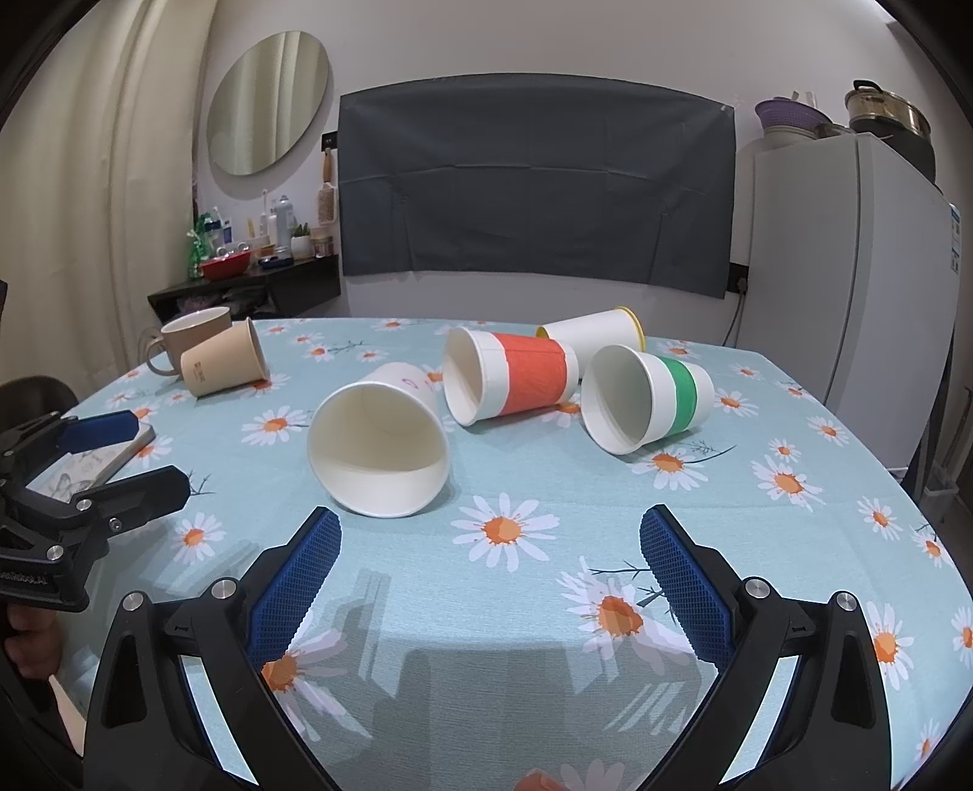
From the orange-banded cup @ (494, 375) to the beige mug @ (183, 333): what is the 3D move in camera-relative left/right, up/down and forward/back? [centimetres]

35.0 cm to the left, 6.2 cm up, 7.4 cm forward

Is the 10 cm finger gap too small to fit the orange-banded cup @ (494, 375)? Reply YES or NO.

NO

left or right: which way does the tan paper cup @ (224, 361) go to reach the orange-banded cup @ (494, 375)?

right

